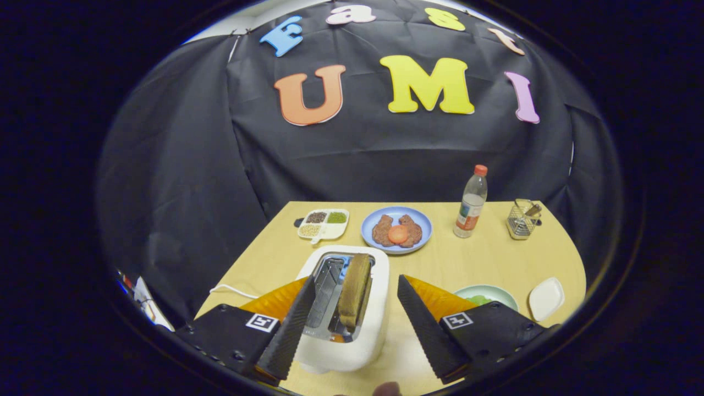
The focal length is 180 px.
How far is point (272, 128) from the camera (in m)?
0.67
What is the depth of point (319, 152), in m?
0.72
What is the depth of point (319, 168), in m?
0.76
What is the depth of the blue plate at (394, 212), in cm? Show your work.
Real span ≈ 21.1 cm
Edges: (361, 230), (432, 230)
Span in pixels = 432 - 361 = 71 px
Distance = focal length · real span / span in pixels = 180 · 21.1 / 71 = 53.5 cm
